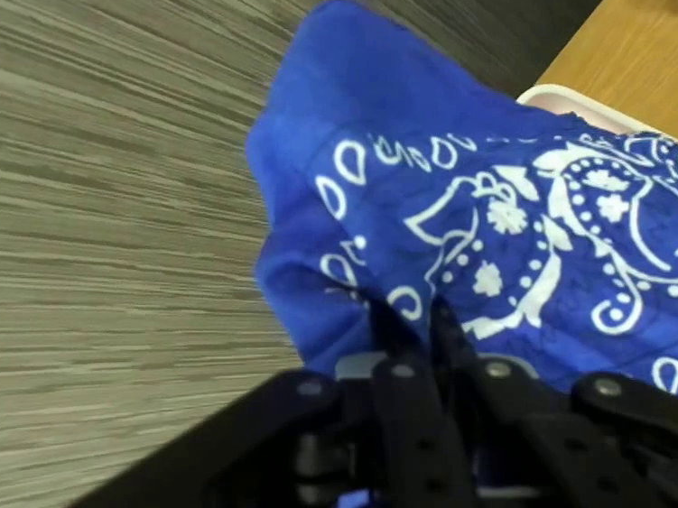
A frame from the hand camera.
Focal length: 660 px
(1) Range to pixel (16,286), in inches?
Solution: Roughly 20in.
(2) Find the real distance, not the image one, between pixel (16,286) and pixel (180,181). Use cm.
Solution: Around 16cm.
